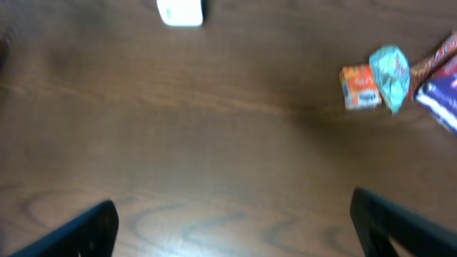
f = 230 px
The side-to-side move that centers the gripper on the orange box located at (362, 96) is 23.7 centimeters to the right.
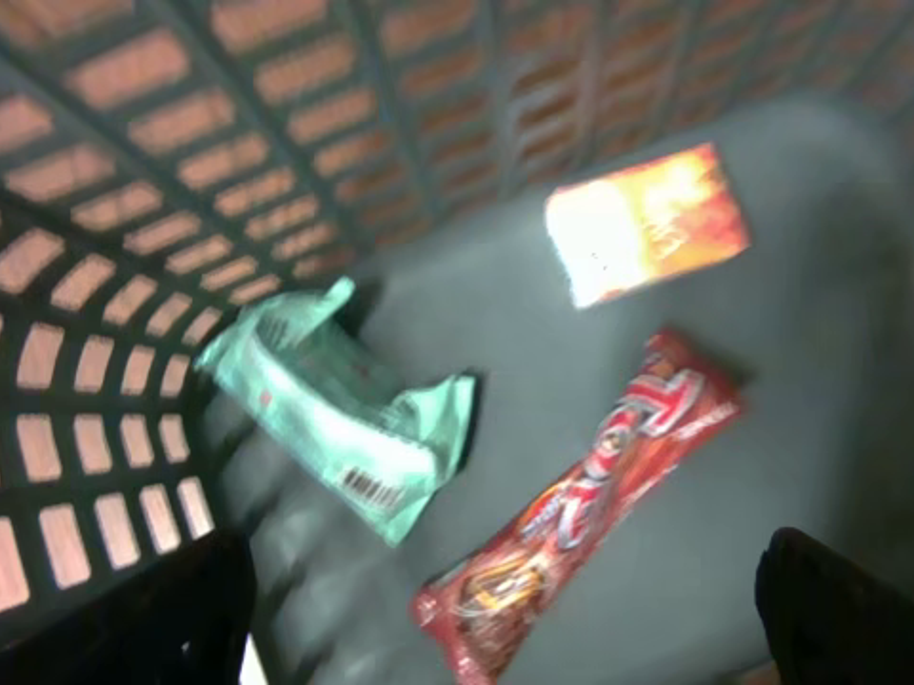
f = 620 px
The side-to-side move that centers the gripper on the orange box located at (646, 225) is 6.3 centimeters to the right.
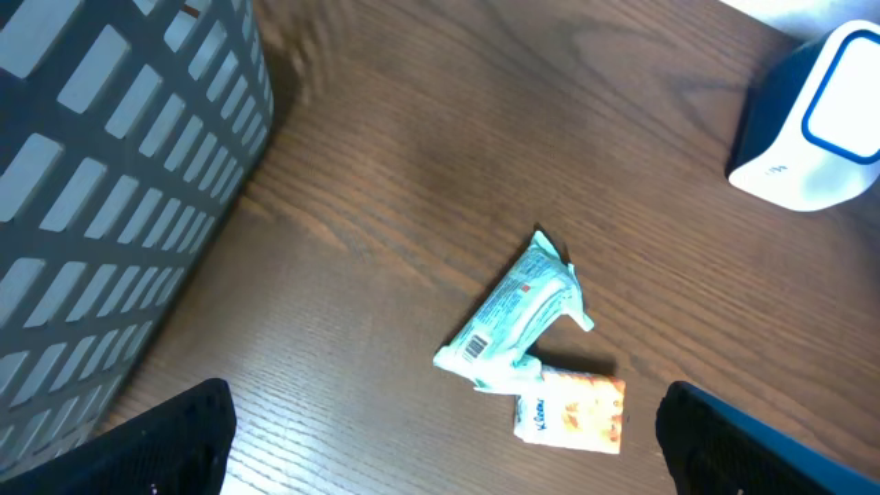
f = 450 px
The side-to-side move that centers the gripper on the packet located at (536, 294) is 6.7 centimeters to the right.
